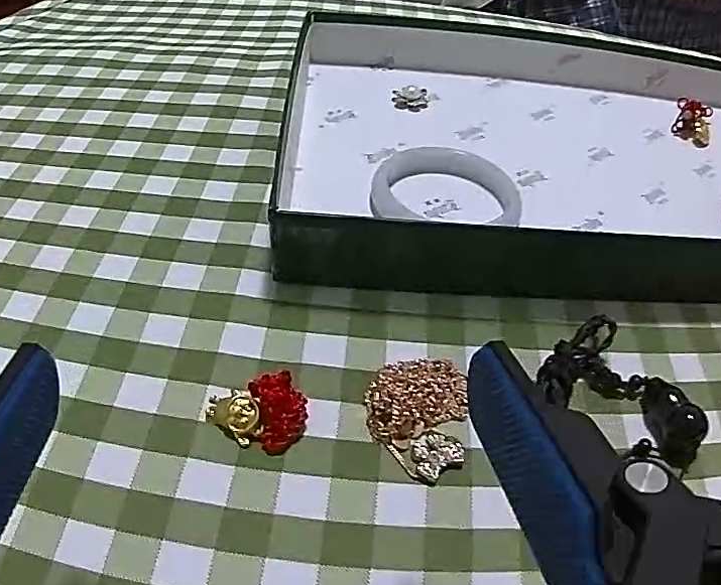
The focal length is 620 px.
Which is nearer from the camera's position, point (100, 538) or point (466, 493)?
point (100, 538)

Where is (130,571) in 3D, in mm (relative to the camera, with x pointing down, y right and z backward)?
(79, -59, -151)

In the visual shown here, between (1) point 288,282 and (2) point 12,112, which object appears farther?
(2) point 12,112

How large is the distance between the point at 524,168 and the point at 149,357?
0.208 metres

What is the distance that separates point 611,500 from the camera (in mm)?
79

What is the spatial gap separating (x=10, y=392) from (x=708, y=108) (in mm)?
463

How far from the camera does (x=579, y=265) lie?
0.756 feet

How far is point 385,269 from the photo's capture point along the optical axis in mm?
231

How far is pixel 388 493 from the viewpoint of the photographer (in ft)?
0.589

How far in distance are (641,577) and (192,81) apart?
35.8 cm

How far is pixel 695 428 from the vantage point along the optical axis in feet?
0.616

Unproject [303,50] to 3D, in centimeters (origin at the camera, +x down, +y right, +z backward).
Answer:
(-13.6, -3.1, -33.2)

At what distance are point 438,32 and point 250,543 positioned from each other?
0.320 meters

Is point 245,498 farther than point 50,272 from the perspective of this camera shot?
No

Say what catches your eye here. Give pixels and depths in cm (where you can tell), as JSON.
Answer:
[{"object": "red-and-gold charm", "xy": [266, 413], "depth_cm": 18.4}, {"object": "pale bangle", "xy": [448, 196]}, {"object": "dark green tray", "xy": [569, 267], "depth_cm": 23.1}]

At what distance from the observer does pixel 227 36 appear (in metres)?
0.435

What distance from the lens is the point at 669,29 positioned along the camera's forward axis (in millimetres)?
856

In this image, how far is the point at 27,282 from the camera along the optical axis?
22.0 centimetres
